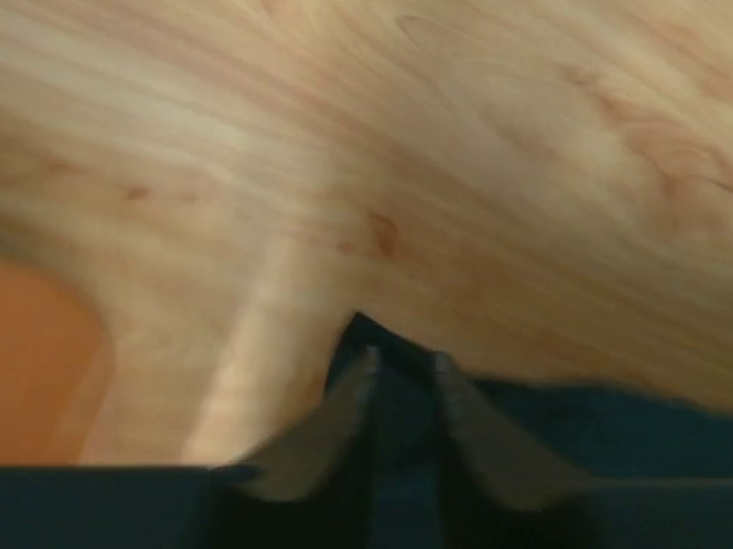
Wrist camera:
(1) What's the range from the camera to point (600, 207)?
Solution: 307 mm
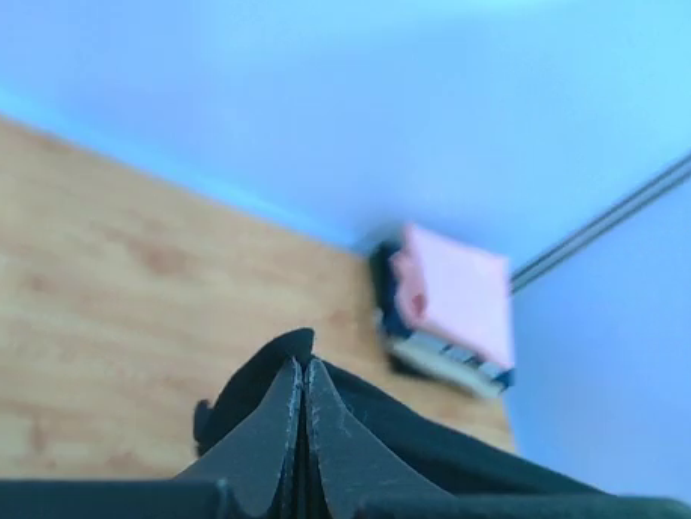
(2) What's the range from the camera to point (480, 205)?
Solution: 1054 mm
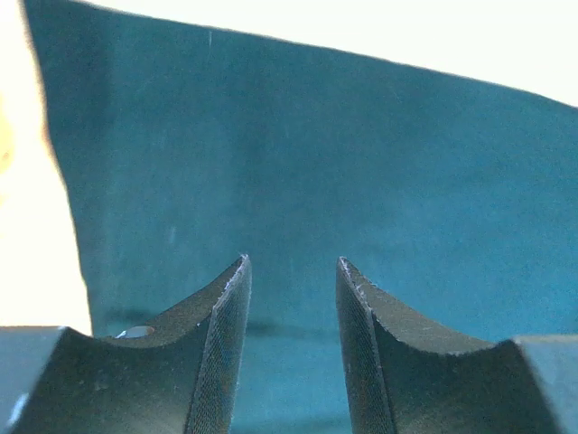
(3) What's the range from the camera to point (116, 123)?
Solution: 184 mm
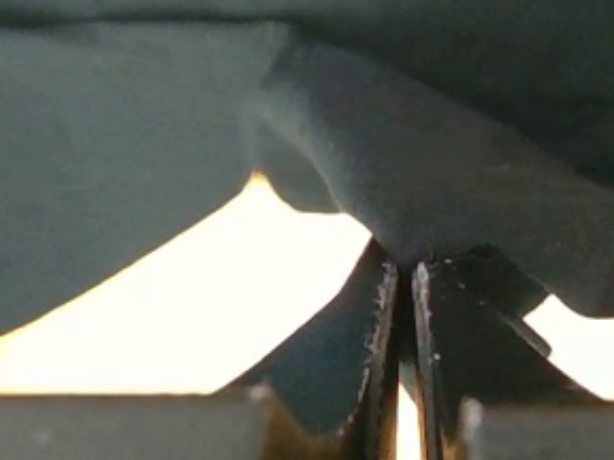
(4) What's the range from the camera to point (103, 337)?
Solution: 448 mm
